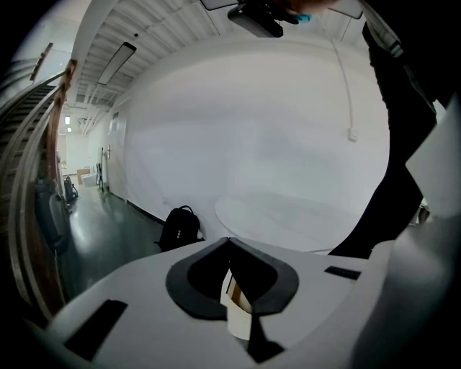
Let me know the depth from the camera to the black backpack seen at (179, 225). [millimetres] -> approx. 893 millimeters
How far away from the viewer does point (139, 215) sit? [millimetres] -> approx. 1419 millimeters
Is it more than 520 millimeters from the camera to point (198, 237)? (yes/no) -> yes
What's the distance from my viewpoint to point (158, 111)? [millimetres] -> approx. 983 millimeters
